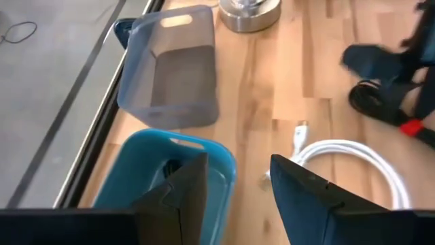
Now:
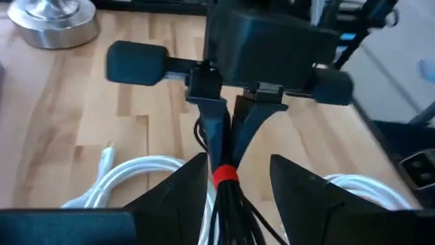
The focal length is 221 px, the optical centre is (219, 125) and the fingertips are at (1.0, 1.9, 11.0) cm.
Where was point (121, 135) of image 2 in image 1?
[307, 115]
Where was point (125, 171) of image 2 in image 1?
[319, 149]
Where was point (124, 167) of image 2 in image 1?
[318, 145]
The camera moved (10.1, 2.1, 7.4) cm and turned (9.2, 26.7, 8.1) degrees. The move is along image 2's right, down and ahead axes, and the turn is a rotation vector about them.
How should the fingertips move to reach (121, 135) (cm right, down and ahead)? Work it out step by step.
Match in image 1: (307, 115)
Lens distortion: small
With the camera's turn undone = (307, 115) rotated by (-9.2, -26.7, -8.1) degrees = (200, 146)
Disparity in x = 200 − 121 = 79 px
Pixels from centre = 200 − 219 = -19 px
Depth = (focal length × move right − pixels from centre × move ahead) / disparity = (221 × 10.1 − (-19) × 7.4) / 79 = (2232.1 − (-140.6)) / 79 = 2372.7 / 79 = 30.0 cm
Right of the camera = (x − centre x) × depth / focal length = (121 − 219) × 30.0 / 221 = -13.3 cm
Down from the camera = (y − centre y) × depth / focal length = (135 − 125) × 30.0 / 221 = 1.4 cm
Offset = (right, down, depth) − fingertips = (-13.3, 1.4, 30.0) − (1.0, 1.9, 11.0) = (-14.3, -0.5, 19.0) cm
Between the fingers? no
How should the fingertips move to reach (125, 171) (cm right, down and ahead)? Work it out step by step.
Match in image 1: (319, 149)
Lens distortion: small
With the camera's turn undone = (319, 149) rotated by (-9.2, -26.7, -8.1) degrees = (216, 176)
Disparity in x = 216 − 125 = 91 px
Pixels from centre = 216 − 219 = -3 px
Depth = (focal length × move right − pixels from centre × move ahead) / disparity = (221 × 10.1 − (-3) × 7.4) / 91 = (2232.1 − (-22.2)) / 91 = 2254.3 / 91 = 24.8 cm
Right of the camera = (x − centre x) × depth / focal length = (125 − 219) × 24.8 / 221 = -10.5 cm
Down from the camera = (y − centre y) × depth / focal length = (171 − 125) × 24.8 / 221 = 5.2 cm
Offset = (right, down, depth) − fingertips = (-10.5, 5.2, 24.8) − (1.0, 1.9, 11.0) = (-11.5, 3.3, 13.8) cm
Between the fingers? no
